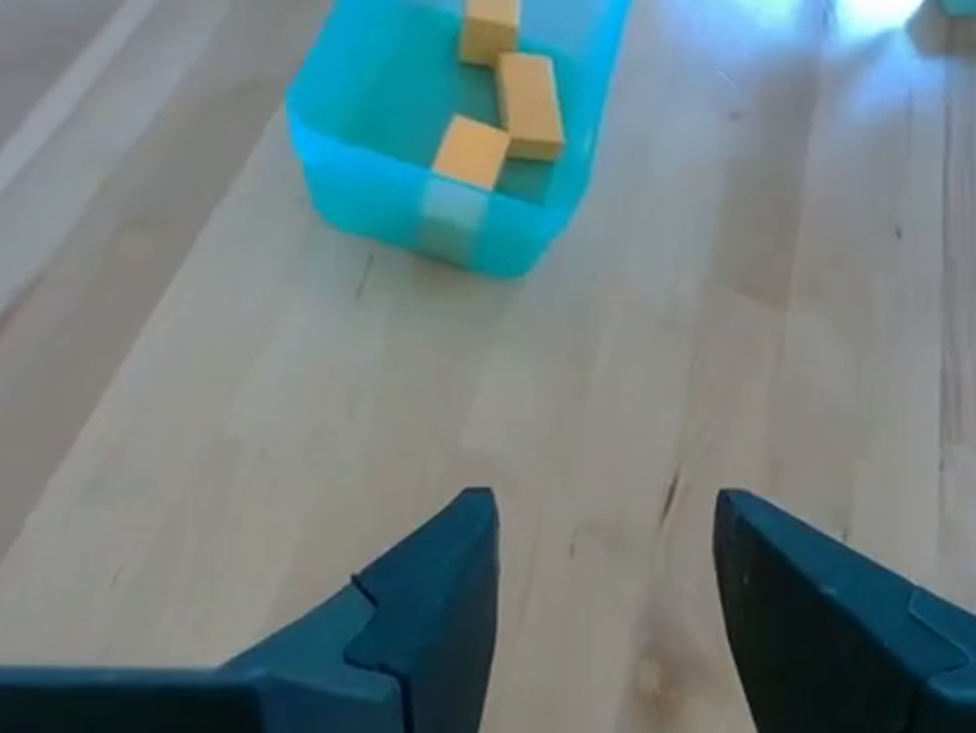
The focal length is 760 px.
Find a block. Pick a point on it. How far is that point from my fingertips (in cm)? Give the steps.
Where the fingertips would meet: at (605, 534), depth ≈ 11.0 cm
Block: at (525, 69), depth ≈ 41.4 cm
Ahead = object depth - fingertip depth = 41.4 - 11.0 = 30.4 cm
Right of the fingertips ≈ -1.6 cm
Down from the fingertips ≈ -20.1 cm
Distance = √(ahead² + right² + down²) = √(30.4² + (-1.6)² + (-20.1)²) = 36.5 cm
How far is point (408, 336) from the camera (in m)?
0.347
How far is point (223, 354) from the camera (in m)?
0.319
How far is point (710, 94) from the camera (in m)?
0.474
